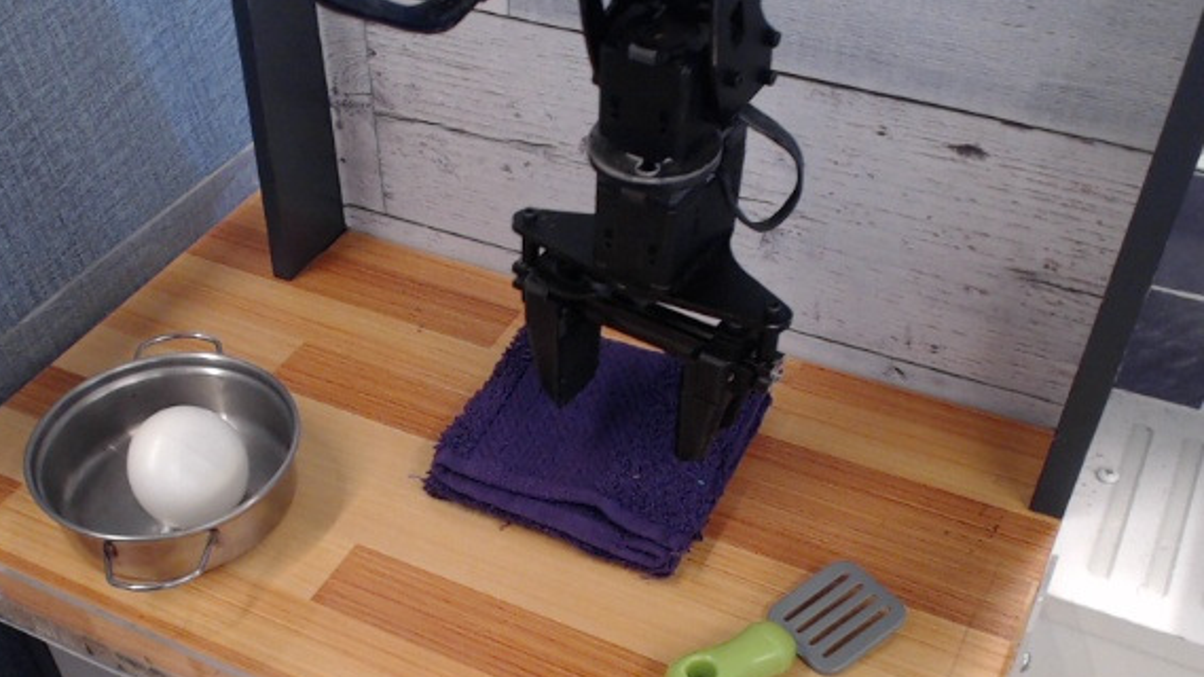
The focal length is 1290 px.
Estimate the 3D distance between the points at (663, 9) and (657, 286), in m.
0.091
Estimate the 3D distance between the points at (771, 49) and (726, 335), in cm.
8.7
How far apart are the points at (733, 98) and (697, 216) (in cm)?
4.4
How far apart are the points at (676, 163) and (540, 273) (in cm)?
7.9
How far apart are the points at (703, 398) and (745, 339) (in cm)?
2.4
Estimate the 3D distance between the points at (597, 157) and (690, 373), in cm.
7.7
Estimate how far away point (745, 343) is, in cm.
41.3
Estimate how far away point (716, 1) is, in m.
0.331
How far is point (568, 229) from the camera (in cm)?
43.2
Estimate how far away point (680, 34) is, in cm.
36.1
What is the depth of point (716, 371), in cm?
40.9
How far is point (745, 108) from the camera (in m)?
0.377
